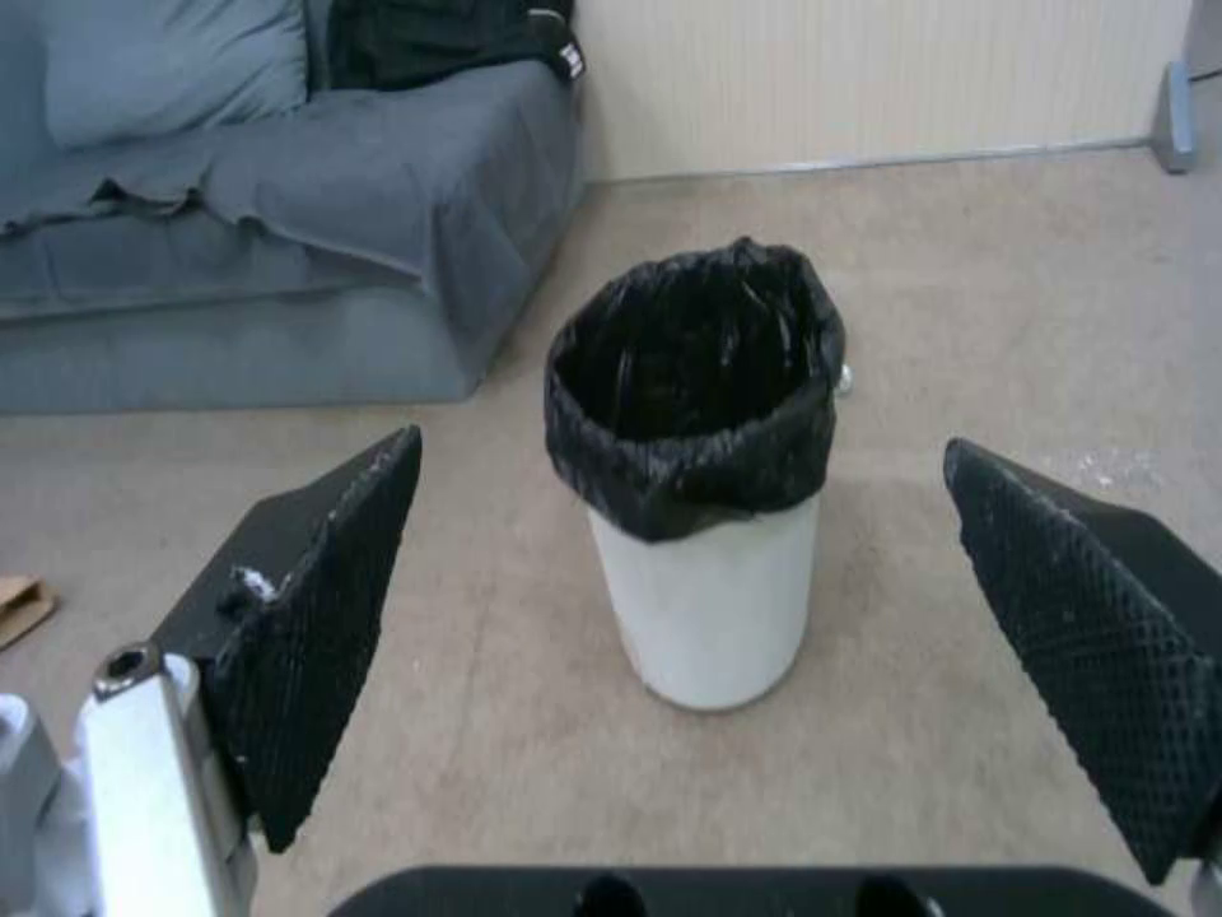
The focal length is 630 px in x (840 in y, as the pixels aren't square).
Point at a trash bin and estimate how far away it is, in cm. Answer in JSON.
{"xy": [689, 390], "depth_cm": 64.4}
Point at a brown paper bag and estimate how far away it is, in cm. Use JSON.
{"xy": [32, 594], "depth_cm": 85.2}
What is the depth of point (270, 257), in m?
0.935
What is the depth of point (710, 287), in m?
0.601
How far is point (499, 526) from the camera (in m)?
0.812
